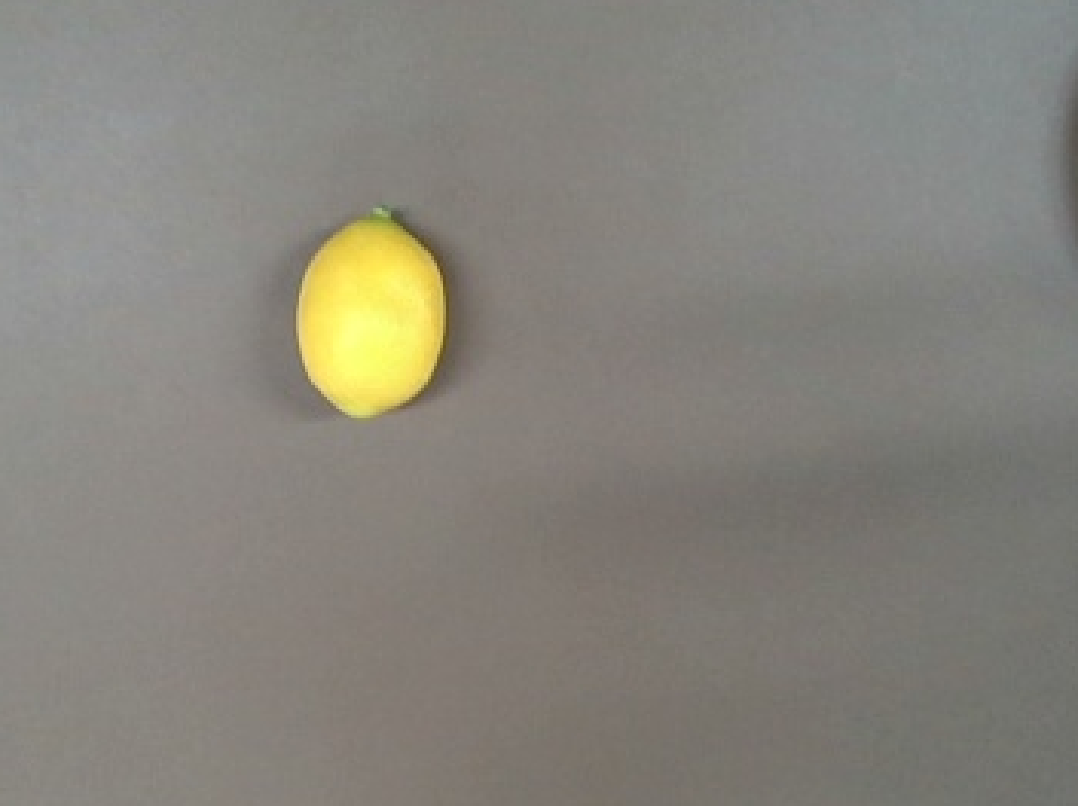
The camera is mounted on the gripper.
What gripper opening do I need for the lemon at x=371, y=291 in cm?
7.2
